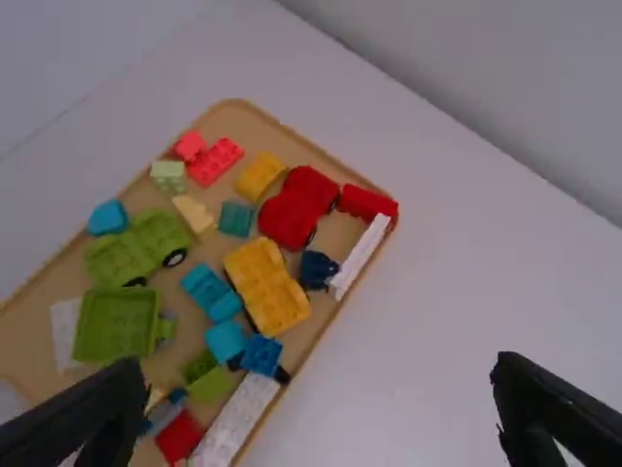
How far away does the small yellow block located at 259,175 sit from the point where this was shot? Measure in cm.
42.7 cm.
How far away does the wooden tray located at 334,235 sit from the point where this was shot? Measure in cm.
43.2 cm.
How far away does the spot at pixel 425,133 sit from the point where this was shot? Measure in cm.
50.7 cm.
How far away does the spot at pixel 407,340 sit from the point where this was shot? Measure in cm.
40.2 cm.
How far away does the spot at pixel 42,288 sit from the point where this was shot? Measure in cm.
37.2 cm.
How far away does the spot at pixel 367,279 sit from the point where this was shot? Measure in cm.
42.1 cm.
